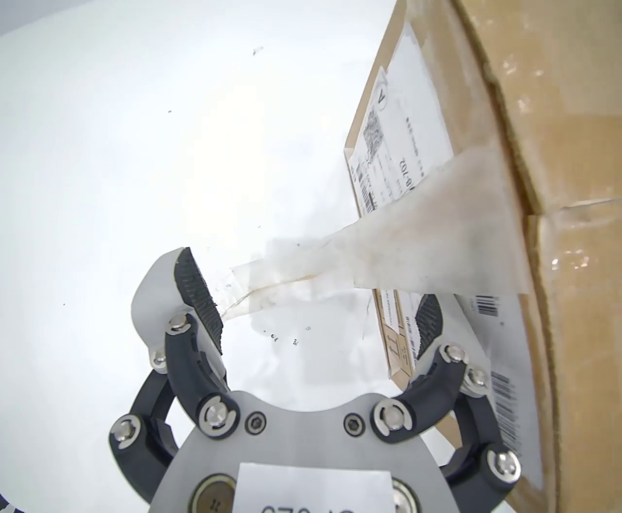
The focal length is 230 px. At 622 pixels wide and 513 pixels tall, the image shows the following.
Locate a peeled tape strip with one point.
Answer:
[428, 238]

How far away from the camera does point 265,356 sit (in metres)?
0.219

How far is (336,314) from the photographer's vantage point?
22.3cm

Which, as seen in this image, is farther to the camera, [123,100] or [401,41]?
[123,100]

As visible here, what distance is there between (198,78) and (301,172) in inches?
5.99

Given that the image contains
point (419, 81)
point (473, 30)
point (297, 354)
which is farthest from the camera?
point (297, 354)

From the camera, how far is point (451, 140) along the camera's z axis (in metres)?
0.088

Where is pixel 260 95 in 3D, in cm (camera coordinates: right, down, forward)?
(-4.2, -17.5, 23.8)

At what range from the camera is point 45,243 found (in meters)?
0.222

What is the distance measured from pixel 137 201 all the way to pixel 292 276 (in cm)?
17.3

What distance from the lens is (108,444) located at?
0.205 m

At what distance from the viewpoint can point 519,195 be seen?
67mm

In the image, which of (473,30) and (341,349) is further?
(341,349)

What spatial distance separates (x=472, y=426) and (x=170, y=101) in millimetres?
337

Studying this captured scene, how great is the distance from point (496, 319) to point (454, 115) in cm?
7.8

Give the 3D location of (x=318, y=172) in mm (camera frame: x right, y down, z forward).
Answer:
(18, -90, 233)

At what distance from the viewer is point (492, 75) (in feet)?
0.220

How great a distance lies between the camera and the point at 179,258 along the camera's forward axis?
101 mm
